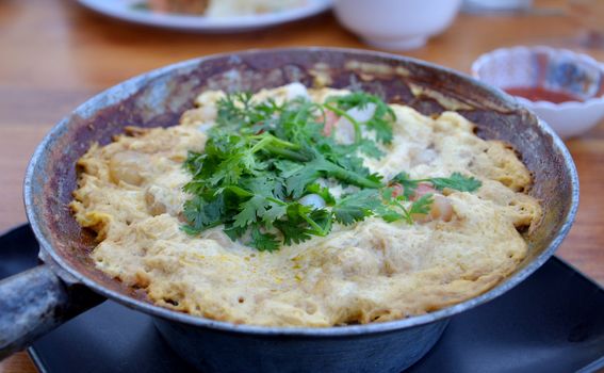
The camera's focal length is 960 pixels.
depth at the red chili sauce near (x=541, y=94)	521 millimetres
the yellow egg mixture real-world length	165 millimetres
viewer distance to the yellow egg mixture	337 millimetres
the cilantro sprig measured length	109 millimetres
